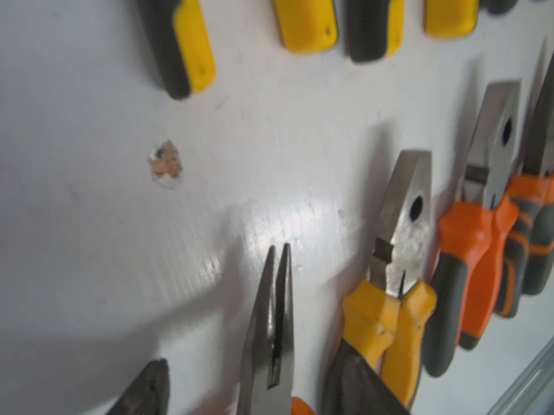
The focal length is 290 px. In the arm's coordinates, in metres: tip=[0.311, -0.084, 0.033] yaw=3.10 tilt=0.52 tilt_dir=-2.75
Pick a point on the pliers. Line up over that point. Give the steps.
Pliers: at (476, 225)
Spot straight below the gripper: (219, 329)
Error right in the picture: about 0.136 m
Error up in the picture: about 0.023 m
Picture right, in the arm's axes = (cos(yaw), sin(yaw)) = (cos(3.10), sin(3.10)) = (-0.999, 0.042)
Picture up, in the arm's axes = (-sin(yaw), cos(yaw)) = (-0.042, -0.999)
Move = error right * picture right + error up * picture up = 0.136 * (-0.999, 0.042) + 0.023 * (-0.042, -0.999) = (-0.137, -0.017) m
New position = tip + move = (0.311, -0.084) + (-0.137, -0.017) = (0.174, -0.101) m
Distance to move = sqrt((-0.137)^2 + (-0.017)^2) = 0.138 m
Lined up before moving (within 0.02 m)? 0.138 >= 0.02, so no
